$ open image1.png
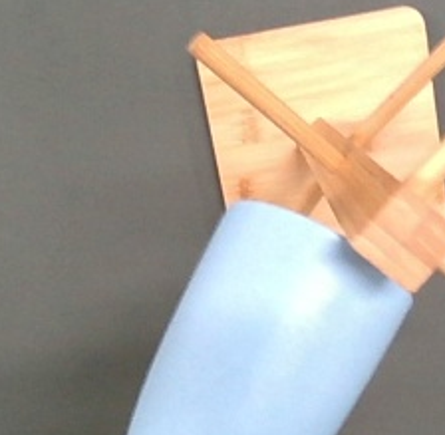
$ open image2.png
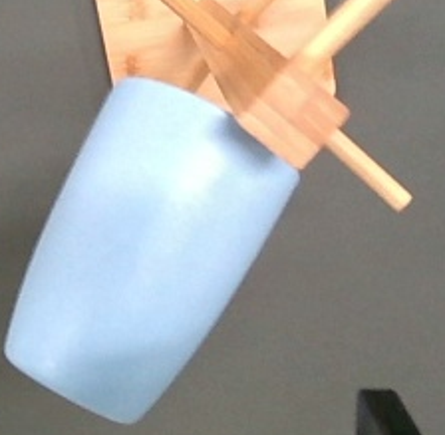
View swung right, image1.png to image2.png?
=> Yes
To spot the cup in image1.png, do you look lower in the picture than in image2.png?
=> Yes
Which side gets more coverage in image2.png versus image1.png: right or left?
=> Right
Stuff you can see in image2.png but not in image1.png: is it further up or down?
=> Down
